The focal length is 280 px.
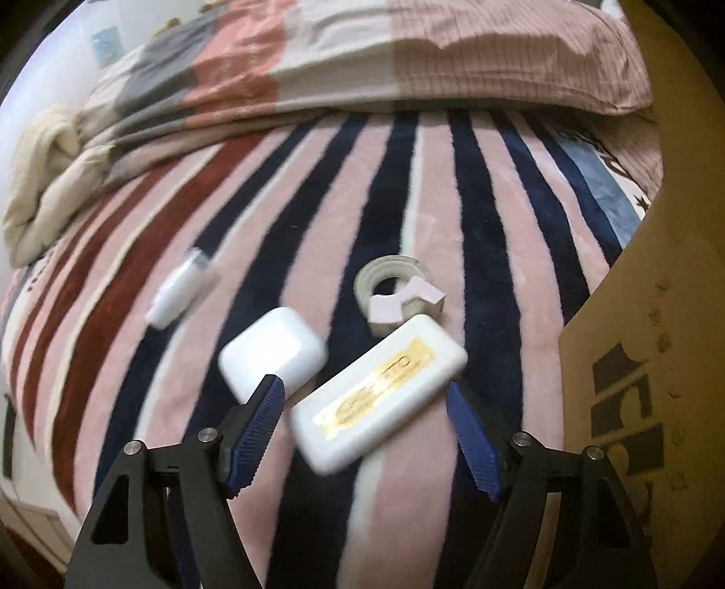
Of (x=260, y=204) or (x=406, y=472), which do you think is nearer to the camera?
(x=406, y=472)

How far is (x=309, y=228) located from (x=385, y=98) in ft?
0.78

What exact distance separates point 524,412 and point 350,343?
97 mm

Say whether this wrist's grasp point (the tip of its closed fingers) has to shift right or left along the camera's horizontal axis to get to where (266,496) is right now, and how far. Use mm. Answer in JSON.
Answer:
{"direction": "left", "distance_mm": 45}

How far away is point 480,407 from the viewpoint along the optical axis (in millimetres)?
88

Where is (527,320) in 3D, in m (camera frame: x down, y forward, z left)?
(0.007, 0.138, -0.095)

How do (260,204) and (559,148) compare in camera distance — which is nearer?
(260,204)

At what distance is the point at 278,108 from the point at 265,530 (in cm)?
43.7

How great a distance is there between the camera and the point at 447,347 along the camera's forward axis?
0.396 ft

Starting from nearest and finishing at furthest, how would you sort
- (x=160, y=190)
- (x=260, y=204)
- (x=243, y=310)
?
(x=243, y=310), (x=260, y=204), (x=160, y=190)

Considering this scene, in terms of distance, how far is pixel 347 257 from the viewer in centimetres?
17.6

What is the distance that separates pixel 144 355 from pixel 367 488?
0.545 ft

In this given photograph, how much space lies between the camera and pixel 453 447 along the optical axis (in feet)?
0.36

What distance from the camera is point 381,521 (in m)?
0.10

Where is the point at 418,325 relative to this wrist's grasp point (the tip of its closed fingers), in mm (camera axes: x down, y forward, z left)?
(-28, 0, -26)

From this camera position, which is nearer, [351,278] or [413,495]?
[413,495]

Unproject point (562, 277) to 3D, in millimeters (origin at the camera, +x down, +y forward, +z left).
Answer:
(-20, 151, -135)

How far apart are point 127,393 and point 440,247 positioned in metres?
0.23

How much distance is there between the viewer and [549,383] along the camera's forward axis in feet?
0.39

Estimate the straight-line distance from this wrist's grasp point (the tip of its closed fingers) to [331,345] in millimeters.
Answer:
28

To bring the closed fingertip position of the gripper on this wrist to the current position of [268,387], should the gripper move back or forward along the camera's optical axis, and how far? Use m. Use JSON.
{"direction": "back", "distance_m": 0.027}

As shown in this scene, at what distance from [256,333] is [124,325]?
0.451 ft

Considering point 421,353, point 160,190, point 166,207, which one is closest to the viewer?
point 421,353

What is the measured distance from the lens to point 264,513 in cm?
10.0

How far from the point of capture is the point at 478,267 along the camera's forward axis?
161mm

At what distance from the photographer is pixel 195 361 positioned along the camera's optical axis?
0.483ft

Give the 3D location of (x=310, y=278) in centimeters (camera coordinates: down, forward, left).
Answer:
(-1.8, 17.0, 3.0)
